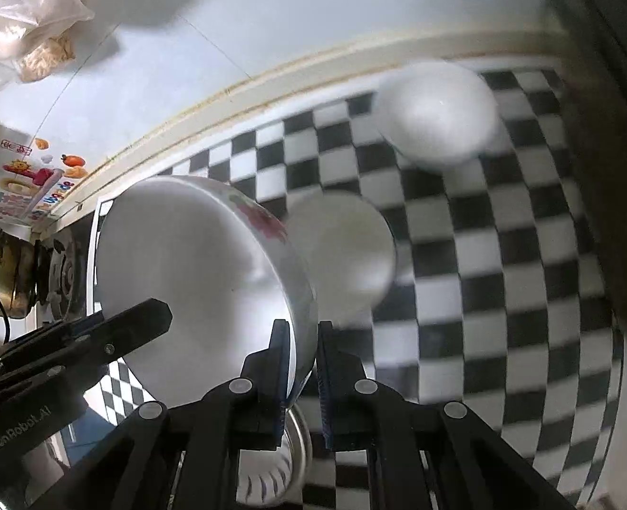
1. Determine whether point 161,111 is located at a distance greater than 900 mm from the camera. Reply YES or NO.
NO
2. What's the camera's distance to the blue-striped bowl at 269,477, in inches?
~10.4 in
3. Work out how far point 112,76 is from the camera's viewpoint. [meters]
~0.270 m
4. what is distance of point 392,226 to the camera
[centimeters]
~28.9 cm
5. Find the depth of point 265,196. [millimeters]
~357 mm
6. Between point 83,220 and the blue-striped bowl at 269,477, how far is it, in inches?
~28.3 in
